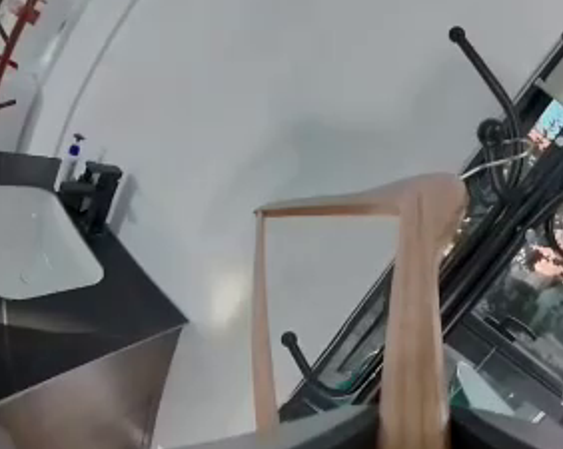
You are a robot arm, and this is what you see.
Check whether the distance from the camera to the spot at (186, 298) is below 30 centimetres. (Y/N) N.
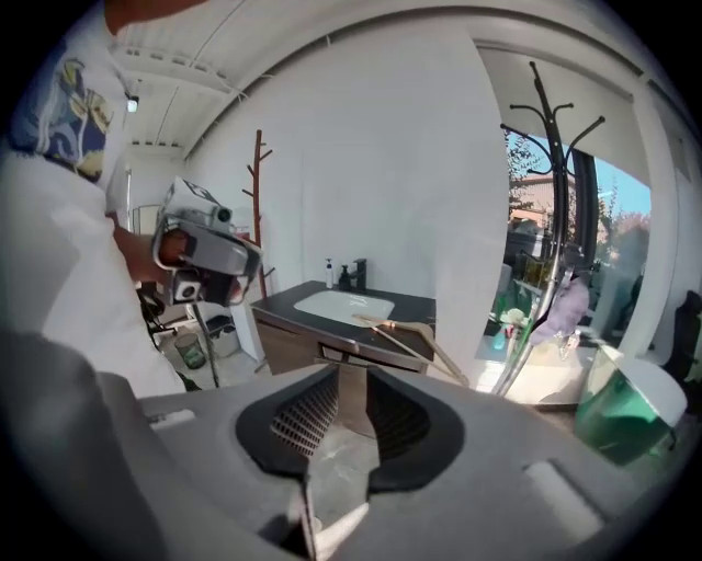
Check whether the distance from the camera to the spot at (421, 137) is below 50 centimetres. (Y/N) N.
